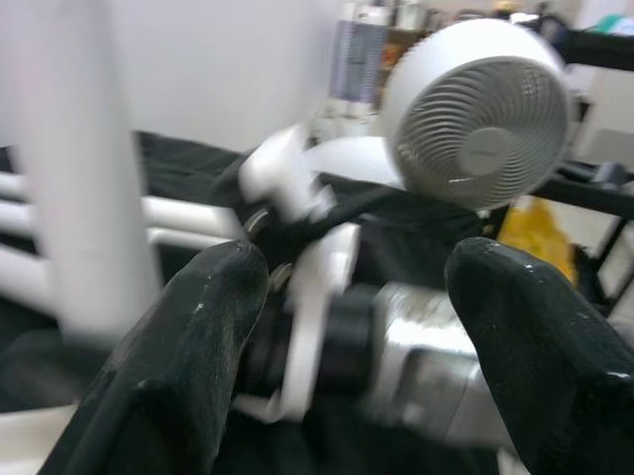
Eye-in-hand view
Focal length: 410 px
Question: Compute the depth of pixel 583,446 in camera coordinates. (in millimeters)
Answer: Estimated at 59 millimeters.

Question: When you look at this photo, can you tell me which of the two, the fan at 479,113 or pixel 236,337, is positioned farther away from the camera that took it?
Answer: The fan at 479,113 is more distant.

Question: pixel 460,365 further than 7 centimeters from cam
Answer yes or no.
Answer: Yes

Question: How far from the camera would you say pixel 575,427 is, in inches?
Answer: Around 2.3 inches.

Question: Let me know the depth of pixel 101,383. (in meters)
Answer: 0.058 meters or so.

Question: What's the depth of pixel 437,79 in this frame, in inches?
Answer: 19.1 inches from the camera.

